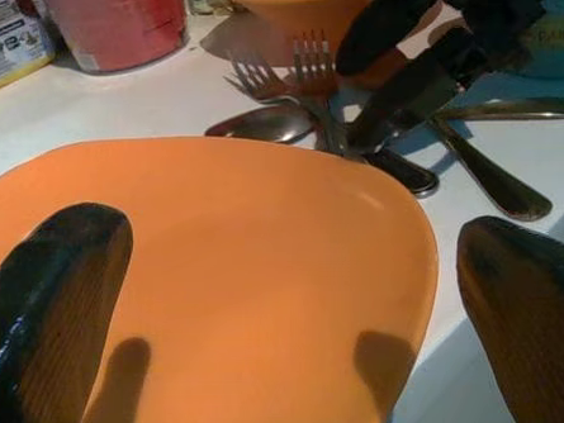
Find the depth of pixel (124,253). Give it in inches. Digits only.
3.9
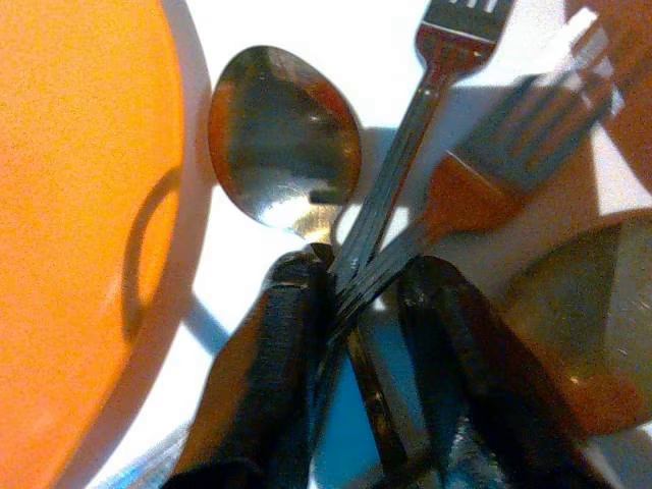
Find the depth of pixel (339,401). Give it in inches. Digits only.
3.7
